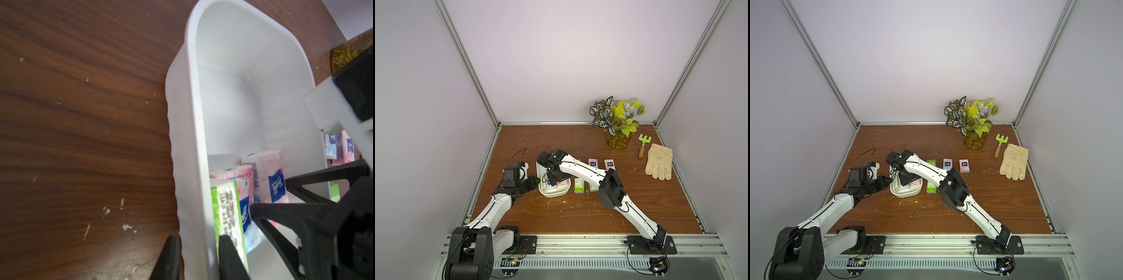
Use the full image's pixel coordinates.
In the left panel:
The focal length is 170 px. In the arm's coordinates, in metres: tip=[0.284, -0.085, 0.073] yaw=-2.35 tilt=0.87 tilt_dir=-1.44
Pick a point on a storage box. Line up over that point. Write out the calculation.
Storage box: pixel (224, 59)
Where the gripper would land: (203, 237)
Offset right in the picture ≈ 0.054 m
Offset up in the picture ≈ 0.147 m
Picture right, in the arm's axes = (cos(yaw), sin(yaw)) = (cos(-2.35), sin(-2.35)) = (-0.703, -0.711)
Picture up, in the arm's axes = (-sin(yaw), cos(yaw)) = (0.711, -0.703)
Move = offset right · picture right + offset up · picture up = 0.054 · (-0.703, -0.711) + 0.147 · (0.711, -0.703) = (0.067, -0.142) m
Goal = tip + move = (0.284, -0.085) + (0.067, -0.142) = (0.351, -0.227) m
Distance to move = √(0.067² + (-0.142)²) = 0.157 m
Lined up before moving (within 0.02 m)? 0.157 ≥ 0.02, so no
